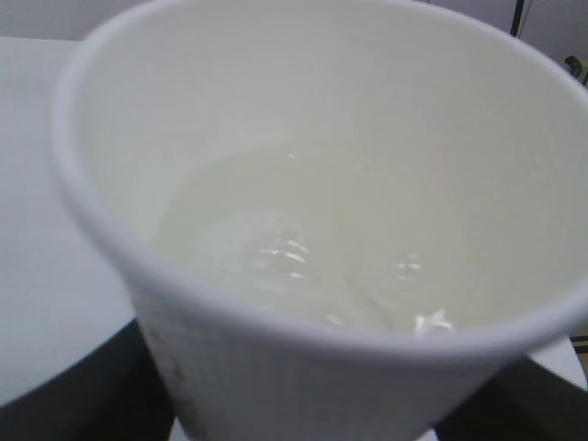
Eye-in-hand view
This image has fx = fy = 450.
distance from camera to the point at [34, 378] - 21 cm.
the point at [33, 239] z-depth - 28 cm.
true distance the point at [560, 17] to the point at [34, 378] - 111 cm.
the point at [560, 17] depth - 95 cm.
